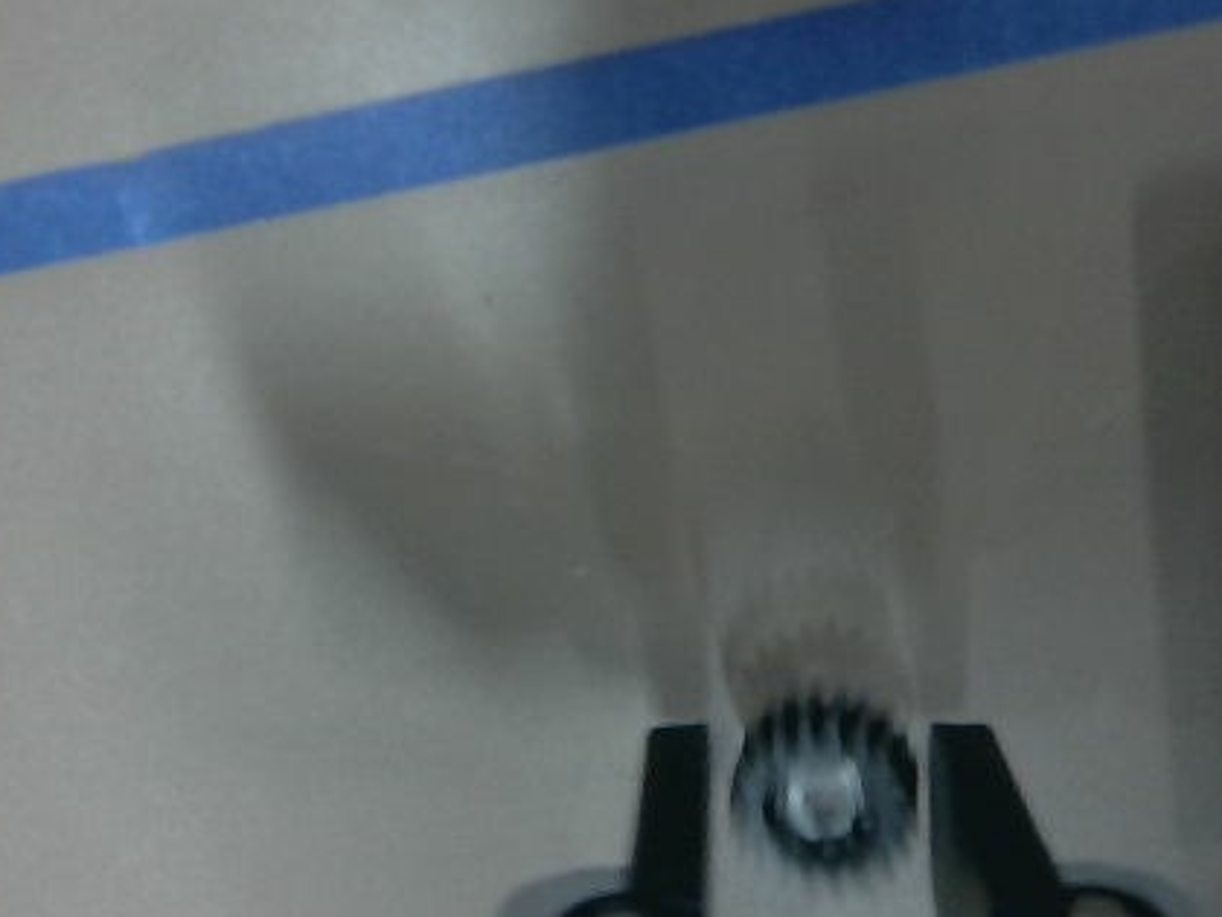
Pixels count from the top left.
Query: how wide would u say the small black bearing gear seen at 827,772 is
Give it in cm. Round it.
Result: 2 centimetres
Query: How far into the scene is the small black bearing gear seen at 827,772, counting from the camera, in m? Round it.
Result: 0.15 metres
